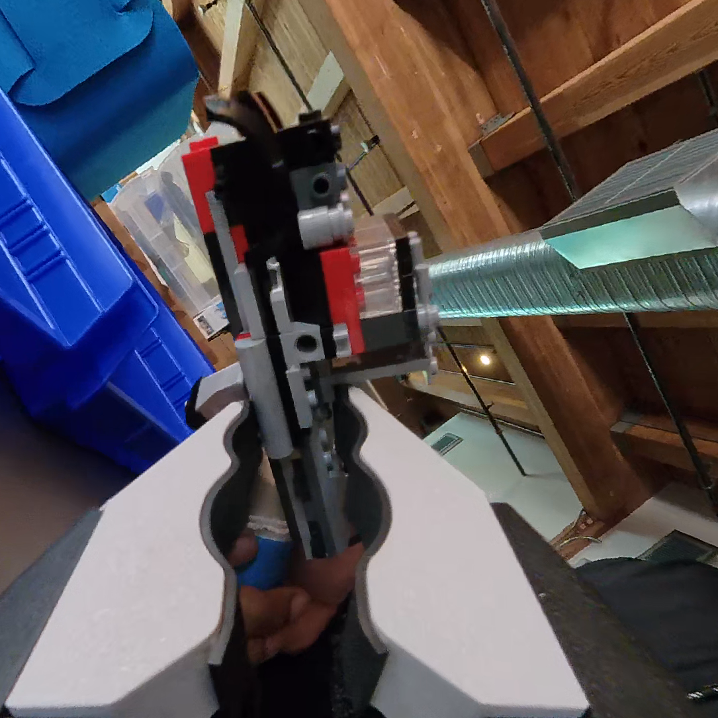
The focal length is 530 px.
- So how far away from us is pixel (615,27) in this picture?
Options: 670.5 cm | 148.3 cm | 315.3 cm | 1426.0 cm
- 315.3 cm
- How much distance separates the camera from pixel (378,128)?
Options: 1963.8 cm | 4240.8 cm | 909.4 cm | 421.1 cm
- 421.1 cm
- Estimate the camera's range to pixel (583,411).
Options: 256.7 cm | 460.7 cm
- 460.7 cm
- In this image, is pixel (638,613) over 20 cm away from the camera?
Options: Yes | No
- Yes
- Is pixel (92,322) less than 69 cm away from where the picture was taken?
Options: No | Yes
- Yes
